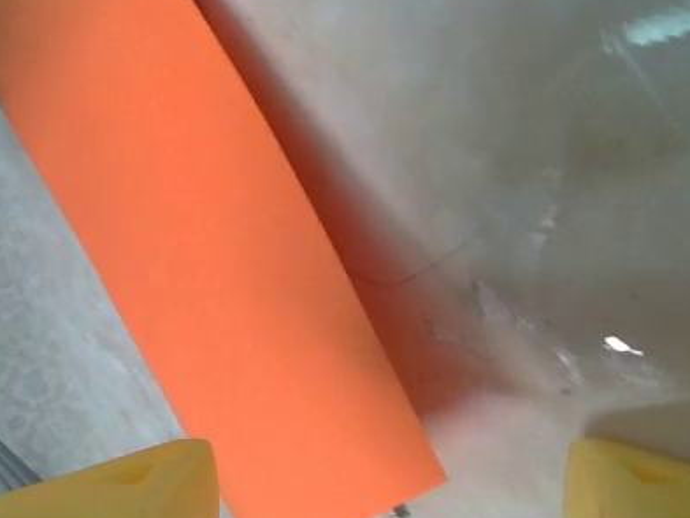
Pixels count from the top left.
Prompt: Who's closer to the camera, point (625,445) or point (355,457)?
(A) point (355,457)
(B) point (625,445)
Response: B

Prompt: Range to point (436,504)?
(A) 4.4 centimeters
(B) 8.6 centimeters
(C) 6.1 centimeters
(D) 12.0 centimeters
Response: D

Prompt: Given point (306,424) and point (455,387), return the one farther from the camera.
(A) point (306,424)
(B) point (455,387)
Response: A

Prompt: What depth does the camera see point (244,206) at?
(A) 9.0 centimeters
(B) 13.5 centimeters
Response: B

